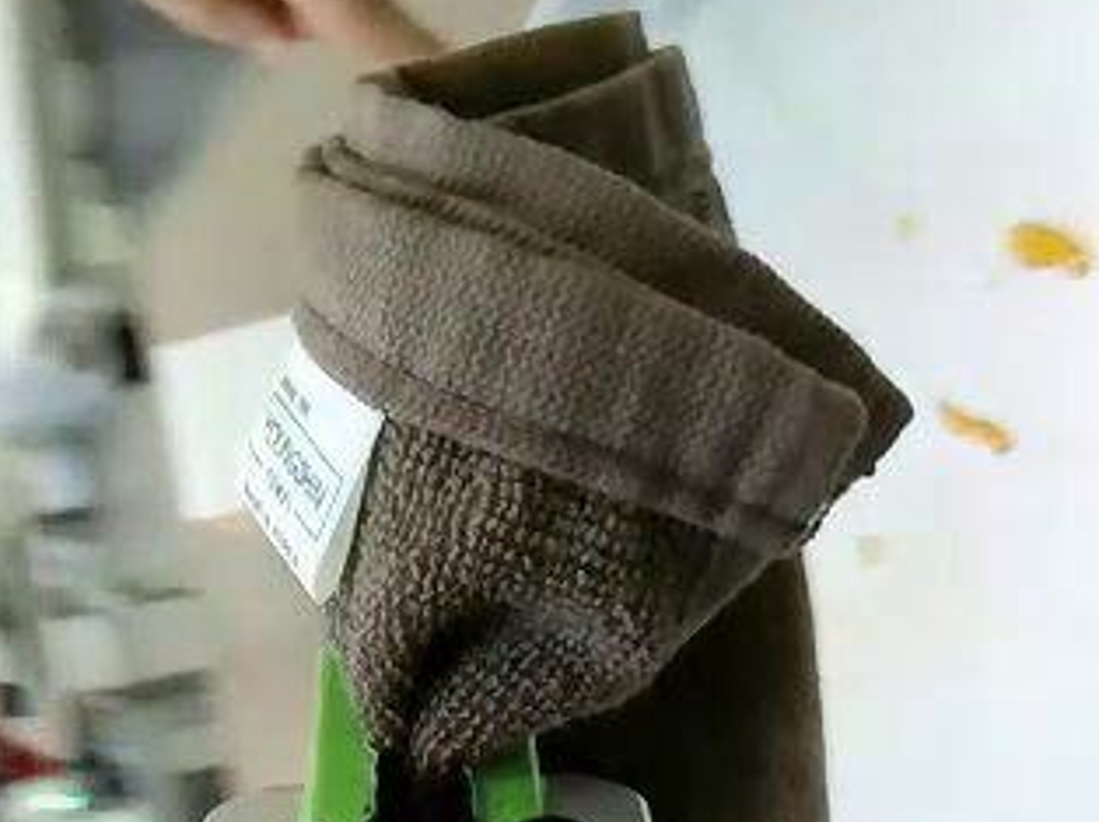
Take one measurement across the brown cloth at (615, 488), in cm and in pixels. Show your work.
Physical span ≈ 8.7 cm
Edge pixels: (568, 25), (648, 801)
Span in the image = sqrt((648 - 568)^2 + (801 - 25)^2) = 780 px
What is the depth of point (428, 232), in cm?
11.3
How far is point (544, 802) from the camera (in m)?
0.113
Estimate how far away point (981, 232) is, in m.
0.317
